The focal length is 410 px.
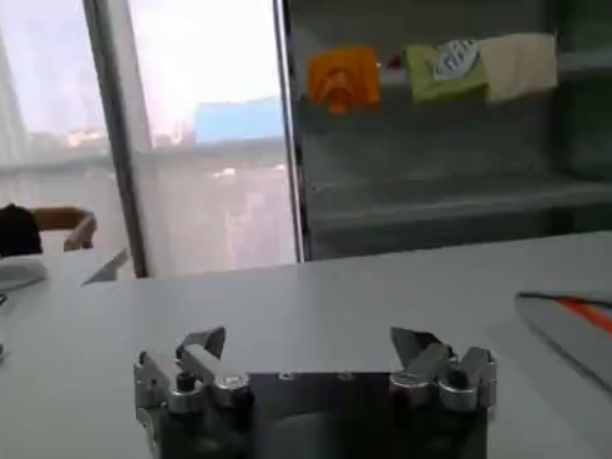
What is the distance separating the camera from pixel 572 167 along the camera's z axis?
141.1 cm

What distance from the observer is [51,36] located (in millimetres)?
1556

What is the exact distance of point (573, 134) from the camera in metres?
1.409

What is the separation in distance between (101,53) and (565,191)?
1.681m

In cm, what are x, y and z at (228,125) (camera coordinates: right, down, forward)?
(-31.1, -41.6, 163.8)

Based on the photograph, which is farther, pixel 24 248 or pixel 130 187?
pixel 130 187

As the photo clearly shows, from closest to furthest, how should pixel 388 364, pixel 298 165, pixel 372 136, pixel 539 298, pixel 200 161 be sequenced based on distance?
pixel 388 364 → pixel 539 298 → pixel 298 165 → pixel 372 136 → pixel 200 161

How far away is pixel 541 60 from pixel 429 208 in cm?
46.6

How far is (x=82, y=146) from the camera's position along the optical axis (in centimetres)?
165.8

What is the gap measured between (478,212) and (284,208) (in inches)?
31.40

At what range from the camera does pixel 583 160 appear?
1375mm

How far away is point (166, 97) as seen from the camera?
5.298ft

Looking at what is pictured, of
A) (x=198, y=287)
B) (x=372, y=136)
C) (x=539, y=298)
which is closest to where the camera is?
(x=539, y=298)

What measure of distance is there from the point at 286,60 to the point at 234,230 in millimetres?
925

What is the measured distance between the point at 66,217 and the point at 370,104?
1.228 meters

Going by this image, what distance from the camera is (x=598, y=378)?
0.998 ft

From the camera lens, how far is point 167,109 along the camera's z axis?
162.5cm

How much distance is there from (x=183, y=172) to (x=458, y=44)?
1.108m

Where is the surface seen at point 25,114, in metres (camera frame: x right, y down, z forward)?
(-1.147, -0.472, 1.616)

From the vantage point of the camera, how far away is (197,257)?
176.7 centimetres

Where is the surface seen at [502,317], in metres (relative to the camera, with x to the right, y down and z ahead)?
(0.189, 0.085, 0.403)

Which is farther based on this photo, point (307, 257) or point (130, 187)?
point (130, 187)
